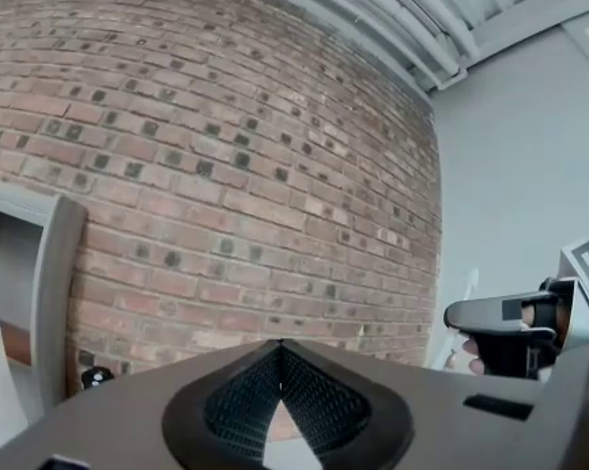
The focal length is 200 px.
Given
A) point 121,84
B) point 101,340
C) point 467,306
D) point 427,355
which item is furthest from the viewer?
point 427,355

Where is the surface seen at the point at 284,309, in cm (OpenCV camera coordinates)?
(-2.5, 20.4, 54.4)

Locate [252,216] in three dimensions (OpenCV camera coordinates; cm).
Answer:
(-10.9, -4.8, 52.7)

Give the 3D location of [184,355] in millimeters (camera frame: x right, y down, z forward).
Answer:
(-262, 290, 410)

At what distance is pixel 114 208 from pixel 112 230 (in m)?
0.051

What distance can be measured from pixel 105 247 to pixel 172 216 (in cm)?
17.2

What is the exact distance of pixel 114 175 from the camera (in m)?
0.376

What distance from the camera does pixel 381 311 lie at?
28.43 inches

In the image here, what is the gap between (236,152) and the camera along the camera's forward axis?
0.521 meters

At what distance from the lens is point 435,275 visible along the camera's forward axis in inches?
36.92

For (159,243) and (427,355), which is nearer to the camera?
(159,243)

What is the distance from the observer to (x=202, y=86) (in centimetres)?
49.0

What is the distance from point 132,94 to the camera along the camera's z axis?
398 millimetres

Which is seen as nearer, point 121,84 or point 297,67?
point 121,84

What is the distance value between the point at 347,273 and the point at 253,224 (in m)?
0.344

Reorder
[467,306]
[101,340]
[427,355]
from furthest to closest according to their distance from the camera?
[427,355], [101,340], [467,306]

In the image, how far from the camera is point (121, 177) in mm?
384

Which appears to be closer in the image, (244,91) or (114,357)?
(114,357)

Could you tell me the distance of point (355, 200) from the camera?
70.5 centimetres

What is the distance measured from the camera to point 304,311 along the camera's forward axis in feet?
1.871

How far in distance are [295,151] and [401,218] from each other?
1.745 feet

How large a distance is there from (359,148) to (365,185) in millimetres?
148

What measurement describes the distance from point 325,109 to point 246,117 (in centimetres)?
31.5
